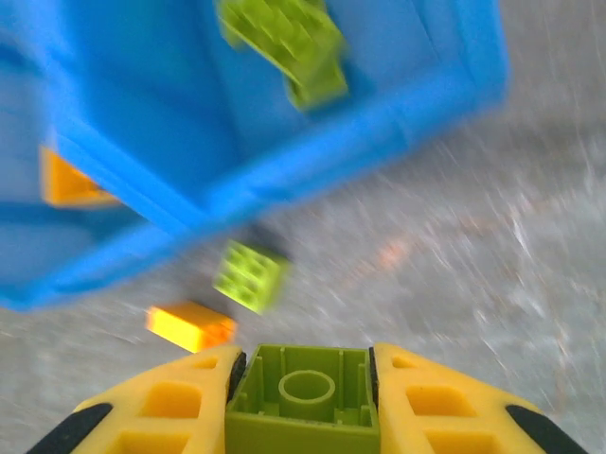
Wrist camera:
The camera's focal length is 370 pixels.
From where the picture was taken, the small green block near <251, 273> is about 21.0 centimeters away.
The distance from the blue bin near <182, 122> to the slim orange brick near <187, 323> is 11.2 centimeters.
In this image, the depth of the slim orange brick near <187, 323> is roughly 21.3 centimeters.
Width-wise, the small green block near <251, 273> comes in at 3.6 centimeters.
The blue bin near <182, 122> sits 19.0 centimeters from the camera.
